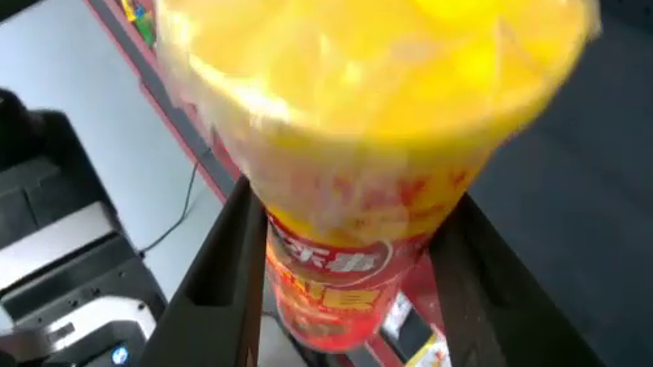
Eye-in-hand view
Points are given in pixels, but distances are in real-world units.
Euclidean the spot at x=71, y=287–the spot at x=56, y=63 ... 174 centimetres.
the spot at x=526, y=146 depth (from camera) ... 33 centimetres.
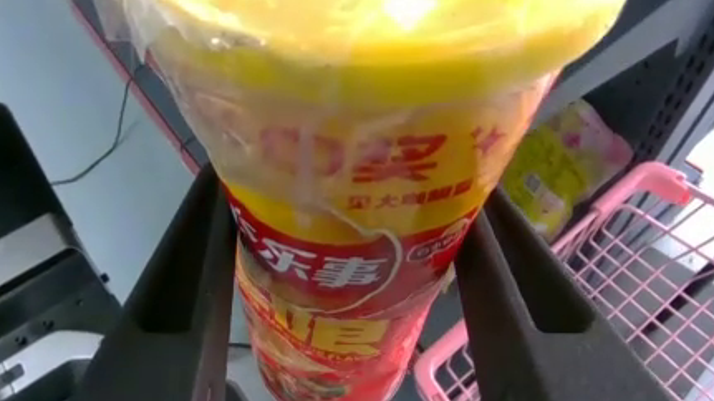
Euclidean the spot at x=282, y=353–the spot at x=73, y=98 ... 176 centimetres.
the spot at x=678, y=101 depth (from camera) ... 54 centimetres.
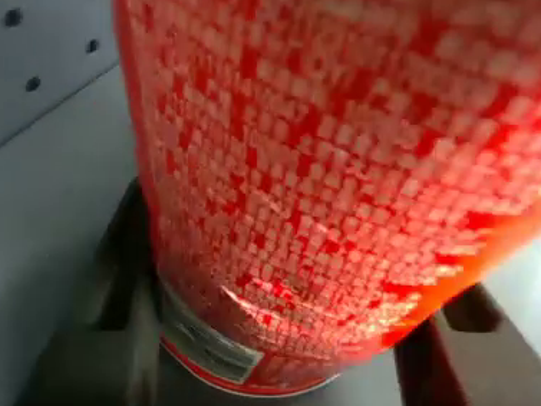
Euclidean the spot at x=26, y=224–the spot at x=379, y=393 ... 12 centimetres.
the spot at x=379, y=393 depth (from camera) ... 13 centimetres.
